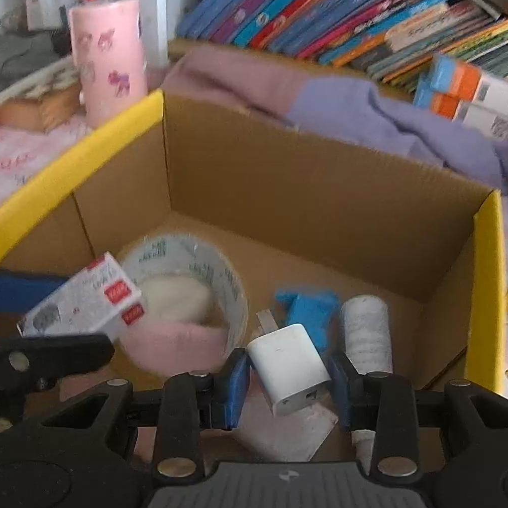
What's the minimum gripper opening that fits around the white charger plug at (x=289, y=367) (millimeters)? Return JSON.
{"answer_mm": 22}

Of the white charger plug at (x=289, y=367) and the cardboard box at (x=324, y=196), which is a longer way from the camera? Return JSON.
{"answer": "cardboard box"}

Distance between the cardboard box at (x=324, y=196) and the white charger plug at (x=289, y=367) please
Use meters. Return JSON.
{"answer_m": 0.147}

